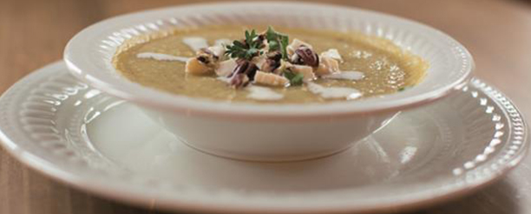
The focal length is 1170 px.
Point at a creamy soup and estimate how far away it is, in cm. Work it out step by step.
Position in the image: (266, 70)
Edge pixels: (113, 60), (425, 70)
Span in the image = √((425 - 113)² + (70 - 60)²) = 312 px
True span ≈ 16.8 cm
Distance from the camera = focal length · true span / span in the image = 1170 · 16.8 / 312 = 63.0 cm
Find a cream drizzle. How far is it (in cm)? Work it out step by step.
Position in the image: (161, 56)
Edge pixels: (136, 55), (187, 59)
Span in the image = √((187 - 136)² + (59 - 55)²) = 51 px
True span ≈ 2.9 cm
Distance from the camera = focal length · true span / span in the image = 1170 · 2.9 / 51 = 66.5 cm
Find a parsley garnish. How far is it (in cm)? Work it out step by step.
Position in the image: (245, 47)
Edge pixels: (228, 55), (259, 39)
Span in the image = √((259 - 228)² + (55 - 39)²) = 35 px
True span ≈ 1.9 cm
Distance from the camera = focal length · true span / span in the image = 1170 · 1.9 / 35 = 63.5 cm
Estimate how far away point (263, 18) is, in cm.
73.6
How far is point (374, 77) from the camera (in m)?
0.634
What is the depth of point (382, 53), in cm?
68.7
